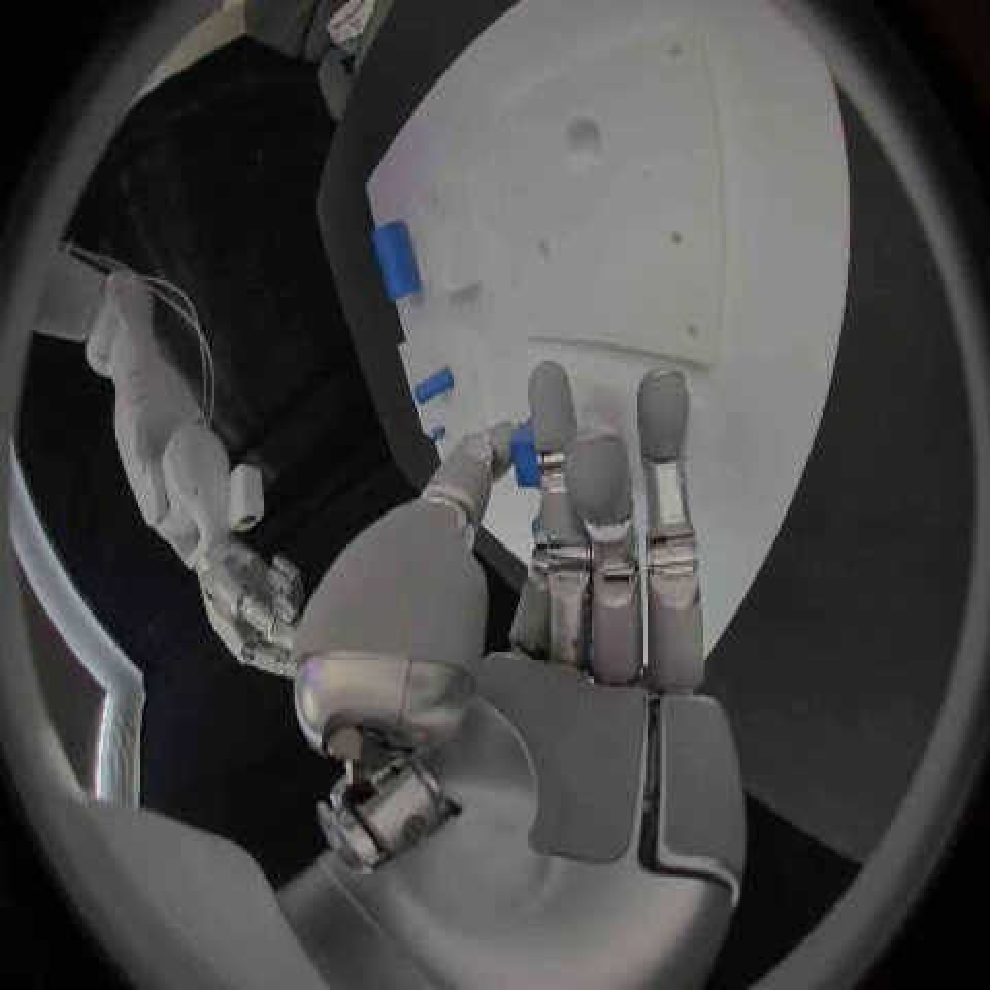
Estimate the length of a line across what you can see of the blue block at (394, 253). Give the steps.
True size ~ 5.7 cm
Edge pixels: (387, 222), (405, 295)
Apparent size = sqrt((405 - 387)**2 + (295 - 222)**2) = 75 px
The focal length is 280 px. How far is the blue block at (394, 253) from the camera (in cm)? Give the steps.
Distance from the camera = focal length * true size / apparent size = 280 * 5.7 / 75 = 21.3 cm
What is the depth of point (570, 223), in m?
0.104
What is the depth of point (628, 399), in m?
0.125
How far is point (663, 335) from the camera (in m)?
0.098
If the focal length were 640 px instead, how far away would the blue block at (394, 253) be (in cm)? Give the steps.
Distance from the camera = focal length * true size / apparent size = 640 * 5.7 / 75 = 48.6 cm
